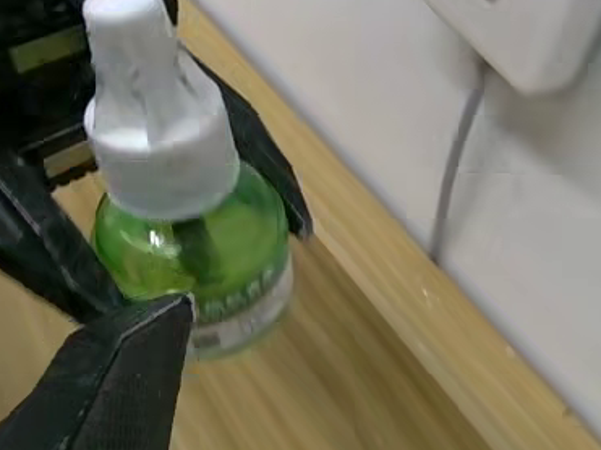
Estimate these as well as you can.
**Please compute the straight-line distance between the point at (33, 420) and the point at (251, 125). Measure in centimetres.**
roughly 11.6 centimetres

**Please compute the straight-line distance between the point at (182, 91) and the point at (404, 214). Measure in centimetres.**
roughly 35.4 centimetres

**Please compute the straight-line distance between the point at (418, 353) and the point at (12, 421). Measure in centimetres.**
roughly 32.1 centimetres

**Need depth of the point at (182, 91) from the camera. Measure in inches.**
roughly 4.4 inches

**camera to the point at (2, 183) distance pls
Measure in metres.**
roughly 0.138 metres

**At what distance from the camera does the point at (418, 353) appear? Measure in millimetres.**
roughly 368 millimetres

